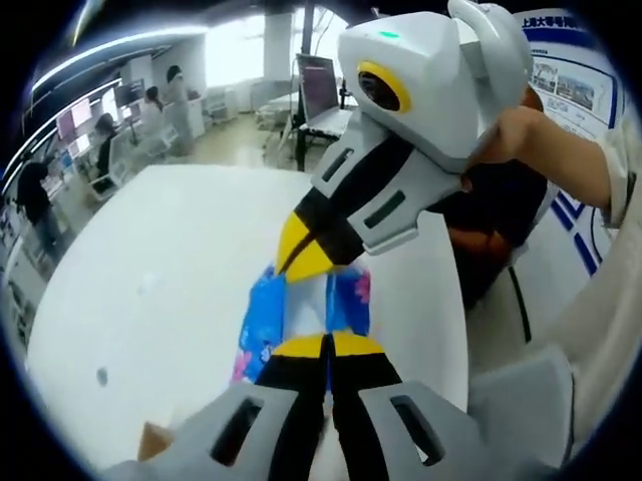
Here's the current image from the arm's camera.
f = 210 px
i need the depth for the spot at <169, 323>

about 25.8 centimeters

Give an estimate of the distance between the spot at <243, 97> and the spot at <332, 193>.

about 514.1 centimeters

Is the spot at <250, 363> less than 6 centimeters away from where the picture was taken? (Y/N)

N

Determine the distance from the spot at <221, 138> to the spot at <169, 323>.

about 373.6 centimeters

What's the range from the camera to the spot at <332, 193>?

about 12.8 centimeters

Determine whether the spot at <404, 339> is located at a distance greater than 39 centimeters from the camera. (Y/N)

N

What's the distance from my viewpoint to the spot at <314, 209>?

about 13.1 centimeters

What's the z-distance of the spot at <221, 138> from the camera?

about 305.6 centimeters

